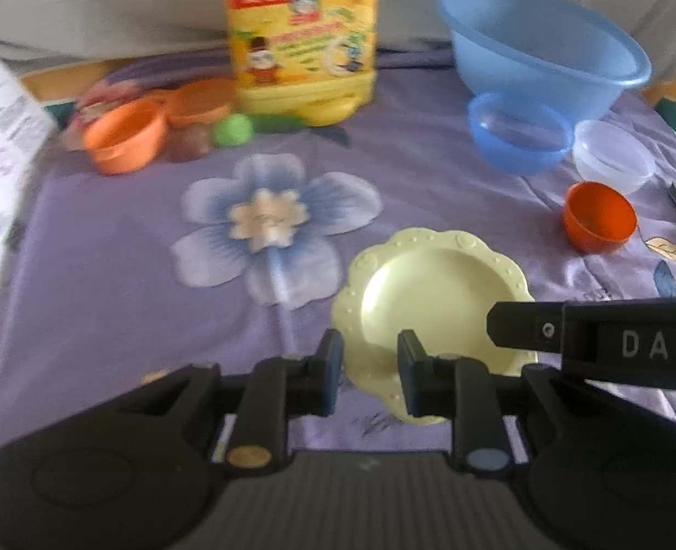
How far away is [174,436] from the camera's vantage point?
6.7 centimetres

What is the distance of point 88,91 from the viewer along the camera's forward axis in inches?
17.56

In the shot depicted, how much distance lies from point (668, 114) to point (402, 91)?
0.506 meters

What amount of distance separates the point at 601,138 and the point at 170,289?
0.426 m

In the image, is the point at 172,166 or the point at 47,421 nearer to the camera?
the point at 47,421

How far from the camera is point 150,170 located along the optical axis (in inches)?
14.50

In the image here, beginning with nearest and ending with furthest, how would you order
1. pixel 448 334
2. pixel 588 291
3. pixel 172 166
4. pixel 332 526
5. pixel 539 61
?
pixel 332 526 → pixel 448 334 → pixel 588 291 → pixel 539 61 → pixel 172 166

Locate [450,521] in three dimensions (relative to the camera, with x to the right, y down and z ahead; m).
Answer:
(0.015, 0.035, 0.048)

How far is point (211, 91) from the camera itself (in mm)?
427

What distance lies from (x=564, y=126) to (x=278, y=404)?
1.246 feet

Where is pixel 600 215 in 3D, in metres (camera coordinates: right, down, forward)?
(0.223, -0.047, 0.290)

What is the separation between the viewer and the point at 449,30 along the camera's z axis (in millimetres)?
465

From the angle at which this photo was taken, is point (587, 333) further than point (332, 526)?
Yes

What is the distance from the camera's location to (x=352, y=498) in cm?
5.4

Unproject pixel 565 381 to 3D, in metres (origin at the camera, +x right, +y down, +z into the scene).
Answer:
(0.055, 0.027, 0.086)

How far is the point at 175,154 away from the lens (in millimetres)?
373

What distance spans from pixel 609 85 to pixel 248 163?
1.182 ft

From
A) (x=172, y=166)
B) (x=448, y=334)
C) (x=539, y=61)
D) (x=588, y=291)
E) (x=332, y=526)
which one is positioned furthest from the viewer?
(x=172, y=166)

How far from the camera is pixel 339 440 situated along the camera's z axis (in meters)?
0.214

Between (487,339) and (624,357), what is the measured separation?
97 millimetres

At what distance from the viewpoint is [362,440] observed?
8.41 inches

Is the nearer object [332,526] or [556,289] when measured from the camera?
[332,526]

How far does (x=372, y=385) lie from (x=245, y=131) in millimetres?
306
